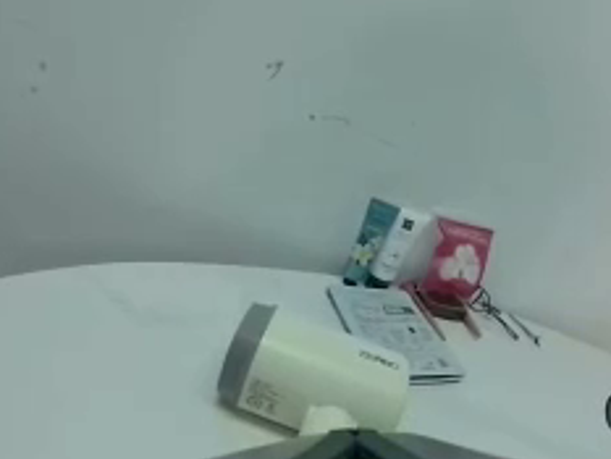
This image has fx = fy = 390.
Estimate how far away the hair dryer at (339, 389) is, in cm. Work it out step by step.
True span ≈ 11.0 cm
Endpoints: (228, 347), (400, 412)
Span in the image = √((400 - 228)² + (412 - 347)²) = 184 px
Distance from the camera = focal length × true span / span in the image = 390 × 11.0 / 184 = 23.3 cm
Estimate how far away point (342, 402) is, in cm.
22.3
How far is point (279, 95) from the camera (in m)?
0.398
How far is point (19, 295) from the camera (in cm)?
24.9
